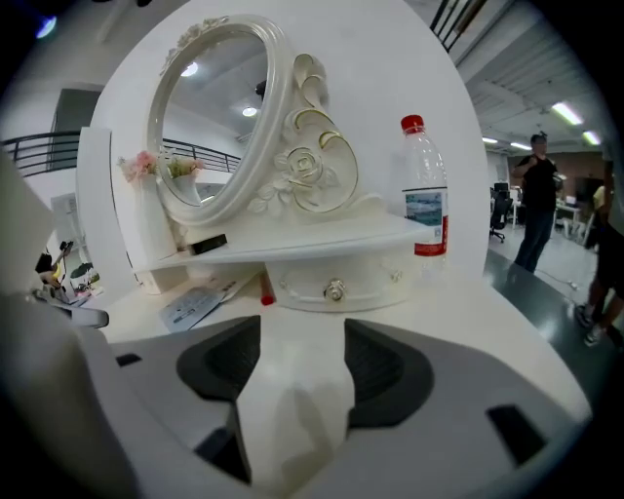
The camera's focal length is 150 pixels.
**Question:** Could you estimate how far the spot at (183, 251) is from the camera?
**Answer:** 12.3 inches

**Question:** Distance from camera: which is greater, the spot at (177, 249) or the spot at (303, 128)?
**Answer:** the spot at (177, 249)

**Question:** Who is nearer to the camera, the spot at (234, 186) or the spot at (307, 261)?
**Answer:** the spot at (307, 261)

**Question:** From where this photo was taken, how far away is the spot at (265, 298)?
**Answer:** 8.1 inches

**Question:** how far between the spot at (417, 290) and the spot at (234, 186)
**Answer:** 13.5 inches

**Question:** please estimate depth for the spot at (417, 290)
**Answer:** 6.2 inches

